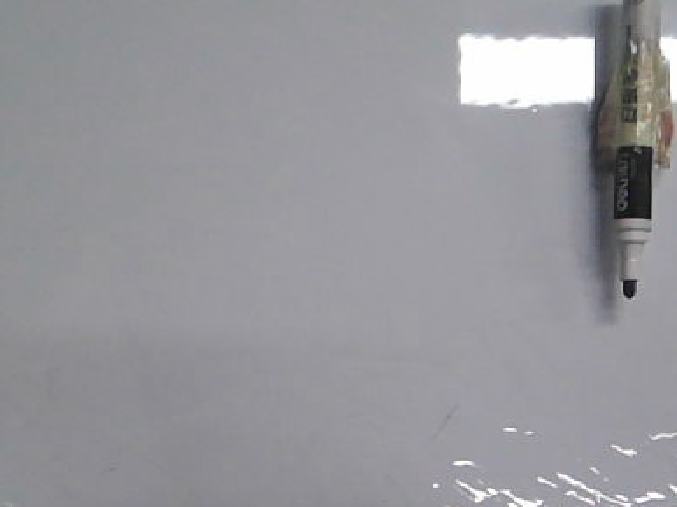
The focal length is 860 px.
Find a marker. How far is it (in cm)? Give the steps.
Pixel: (635, 128)
Edge pixels: (600, 125), (672, 125)
Apparent size = 672 − 600 = 72 px
Physical size ≈ 2.8 cm
Distance from the camera = focal length × physical size / apparent size = 860 × 2.8 / 72 = 33.4 cm
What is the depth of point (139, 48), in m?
0.339
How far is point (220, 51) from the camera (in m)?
0.341
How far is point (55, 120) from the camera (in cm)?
33.4
